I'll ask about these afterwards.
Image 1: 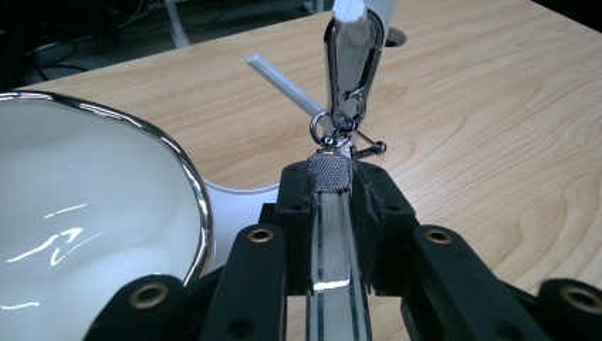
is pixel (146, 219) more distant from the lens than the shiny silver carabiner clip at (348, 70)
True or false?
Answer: True.
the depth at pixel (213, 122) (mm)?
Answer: 273 millimeters.
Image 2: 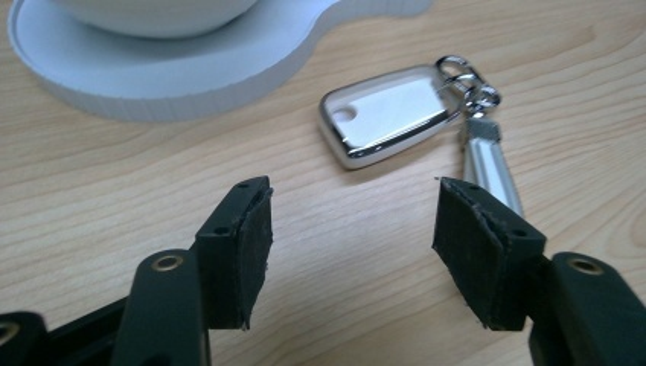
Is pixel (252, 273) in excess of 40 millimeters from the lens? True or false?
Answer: True.
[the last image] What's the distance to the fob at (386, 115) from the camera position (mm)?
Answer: 151 millimeters.
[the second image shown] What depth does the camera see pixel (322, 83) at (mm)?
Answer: 181 millimeters.
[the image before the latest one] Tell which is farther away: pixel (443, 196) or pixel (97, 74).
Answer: Pixel (97, 74).
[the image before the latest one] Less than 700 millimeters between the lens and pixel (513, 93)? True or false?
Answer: True.
